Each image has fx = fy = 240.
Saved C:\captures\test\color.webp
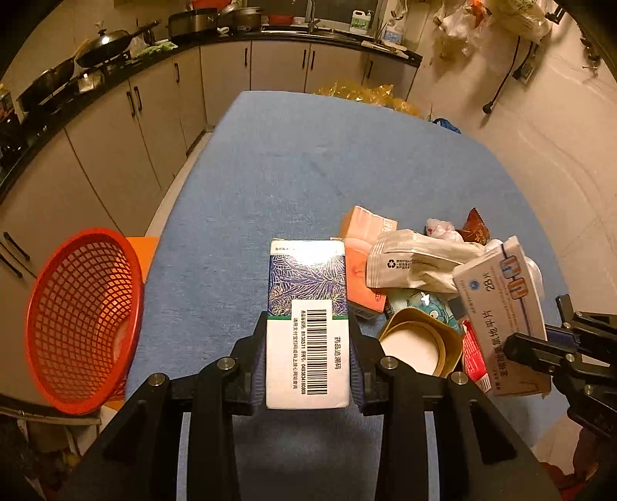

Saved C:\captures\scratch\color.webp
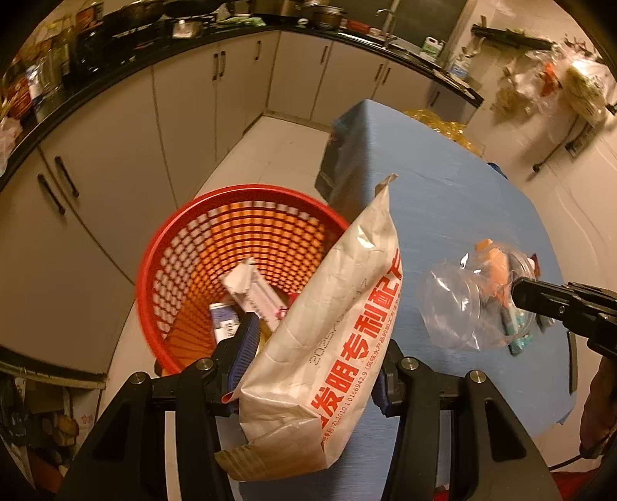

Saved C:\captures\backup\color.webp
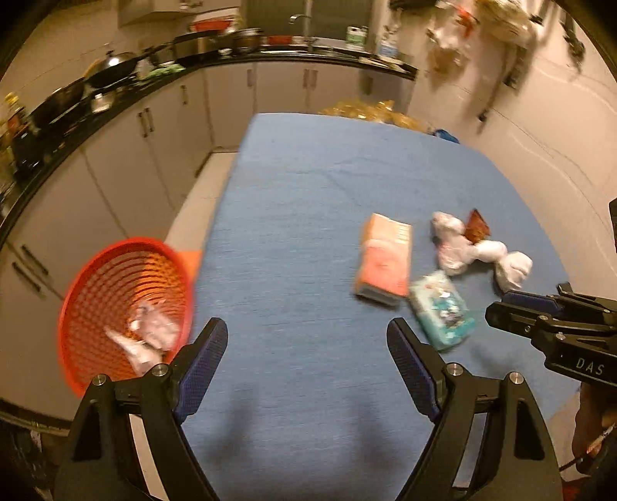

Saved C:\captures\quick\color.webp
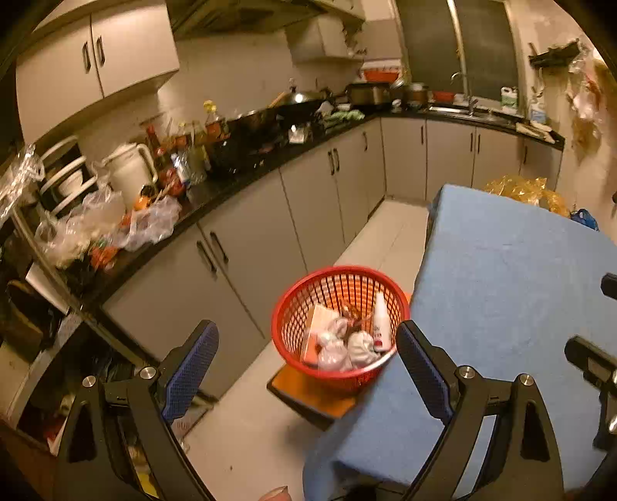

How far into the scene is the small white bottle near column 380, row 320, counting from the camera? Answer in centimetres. 36.4 cm.
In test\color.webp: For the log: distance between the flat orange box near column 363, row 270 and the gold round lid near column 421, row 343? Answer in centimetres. 7.8 cm.
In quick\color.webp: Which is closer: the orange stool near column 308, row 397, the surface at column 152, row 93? The orange stool near column 308, row 397.
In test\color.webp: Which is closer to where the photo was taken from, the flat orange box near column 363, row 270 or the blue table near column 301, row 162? The flat orange box.
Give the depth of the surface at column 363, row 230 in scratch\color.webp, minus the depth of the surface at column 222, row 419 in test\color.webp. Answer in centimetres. 3.7 cm.
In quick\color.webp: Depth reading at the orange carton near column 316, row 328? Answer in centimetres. 38.0 cm.
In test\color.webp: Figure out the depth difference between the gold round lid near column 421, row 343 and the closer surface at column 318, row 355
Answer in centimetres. 7.3 cm.
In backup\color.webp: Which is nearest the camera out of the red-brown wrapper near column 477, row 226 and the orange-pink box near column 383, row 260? The orange-pink box.
